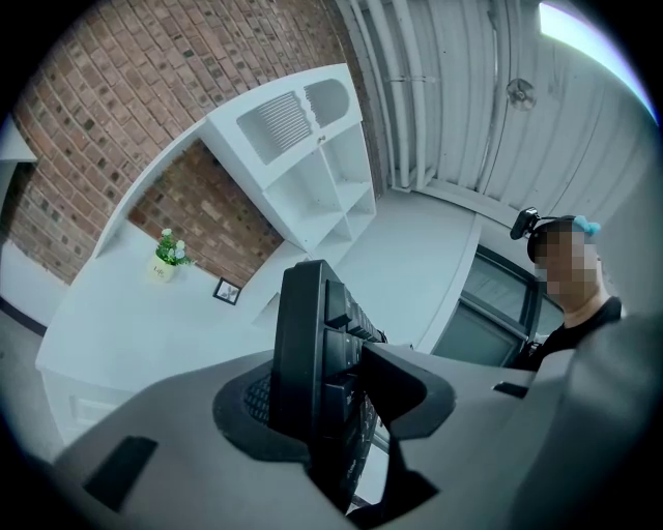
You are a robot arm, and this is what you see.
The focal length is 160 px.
i need the depth for the point at (342, 233)
(in inches)

41.9 inches

i need the depth for the point at (222, 366)
(in inches)

2.5 inches

i need the depth for the point at (332, 158)
(in inches)

34.7 inches

i need the depth for the point at (262, 241)
(in inches)

33.9 inches

i need the depth for the point at (383, 162)
(in inches)

52.8 inches

i need the depth for the point at (428, 330)
(in inches)

35.2 inches

